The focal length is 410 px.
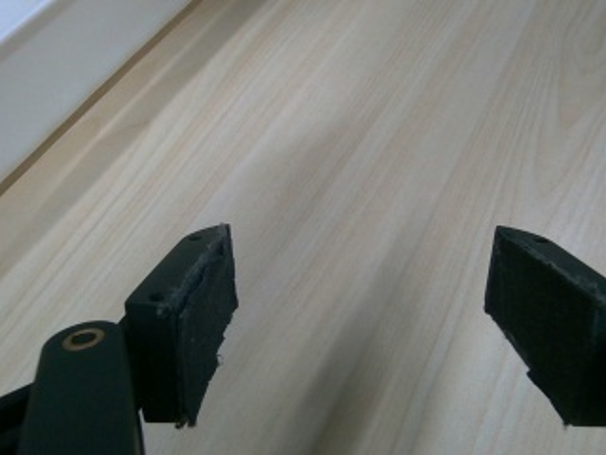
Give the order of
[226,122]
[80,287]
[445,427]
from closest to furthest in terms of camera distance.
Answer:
1. [445,427]
2. [80,287]
3. [226,122]

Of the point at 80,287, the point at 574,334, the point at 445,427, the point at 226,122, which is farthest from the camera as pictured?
the point at 226,122

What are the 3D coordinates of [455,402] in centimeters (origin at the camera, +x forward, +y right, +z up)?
(13.9, 5.3, -6.1)

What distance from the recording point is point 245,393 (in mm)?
143

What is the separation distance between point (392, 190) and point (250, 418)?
0.339 ft

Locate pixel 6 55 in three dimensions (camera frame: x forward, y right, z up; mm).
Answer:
(146, -101, 59)

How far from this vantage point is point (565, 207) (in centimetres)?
16.8

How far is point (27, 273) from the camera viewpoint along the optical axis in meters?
0.163

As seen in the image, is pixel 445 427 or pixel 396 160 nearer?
pixel 445 427

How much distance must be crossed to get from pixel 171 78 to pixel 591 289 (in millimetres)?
194

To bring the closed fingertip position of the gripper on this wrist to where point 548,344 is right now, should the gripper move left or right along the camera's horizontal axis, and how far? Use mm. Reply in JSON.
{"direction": "right", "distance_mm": 31}

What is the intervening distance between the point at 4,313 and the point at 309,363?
0.375ft

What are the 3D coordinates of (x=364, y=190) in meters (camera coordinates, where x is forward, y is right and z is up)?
(0.174, 0.026, 0.016)

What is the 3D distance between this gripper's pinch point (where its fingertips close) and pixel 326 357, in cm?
5.2

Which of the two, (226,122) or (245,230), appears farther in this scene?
(226,122)

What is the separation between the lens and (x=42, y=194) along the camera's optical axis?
17.8 cm

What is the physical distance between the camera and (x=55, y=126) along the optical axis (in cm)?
18.2

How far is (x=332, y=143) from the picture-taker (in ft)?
0.604

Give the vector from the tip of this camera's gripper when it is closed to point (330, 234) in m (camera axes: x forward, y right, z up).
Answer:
(0.054, -0.005, 0.005)

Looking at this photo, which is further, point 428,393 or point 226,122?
point 226,122

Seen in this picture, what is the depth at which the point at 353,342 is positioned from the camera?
0.488 ft

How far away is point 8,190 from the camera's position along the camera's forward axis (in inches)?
7.04

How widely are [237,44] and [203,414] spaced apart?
0.171 meters

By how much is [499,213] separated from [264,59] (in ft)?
0.436

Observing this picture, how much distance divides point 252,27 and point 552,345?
20.2cm

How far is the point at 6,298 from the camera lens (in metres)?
0.160

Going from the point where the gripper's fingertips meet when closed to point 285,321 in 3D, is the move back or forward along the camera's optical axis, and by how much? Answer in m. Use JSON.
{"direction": "forward", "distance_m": 0.040}
